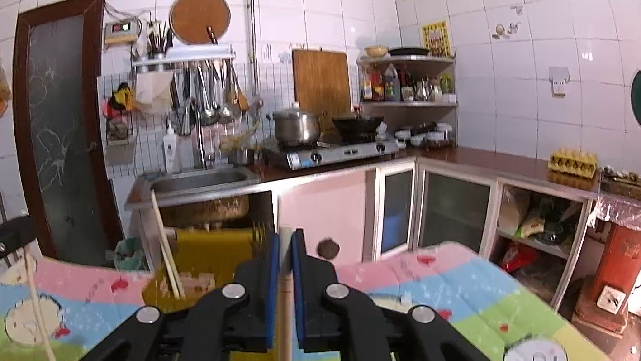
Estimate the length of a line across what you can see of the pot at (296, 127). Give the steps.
Actual span ≈ 23.5 cm
Edge pixels: (274, 128), (319, 121)
Apparent span = √((319 - 274)² + (128 - 121)²) = 46 px
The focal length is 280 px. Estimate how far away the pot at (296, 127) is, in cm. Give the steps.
Depth = focal length · actual span / apparent span = 280 · 23.5 / 46 = 143.0 cm
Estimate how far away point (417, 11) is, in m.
1.881
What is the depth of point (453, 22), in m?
1.594
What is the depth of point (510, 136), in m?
1.375
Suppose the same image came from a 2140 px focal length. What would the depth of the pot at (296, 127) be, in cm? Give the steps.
Depth = focal length · actual span / apparent span = 2140 · 23.5 / 46 = 1093.3 cm
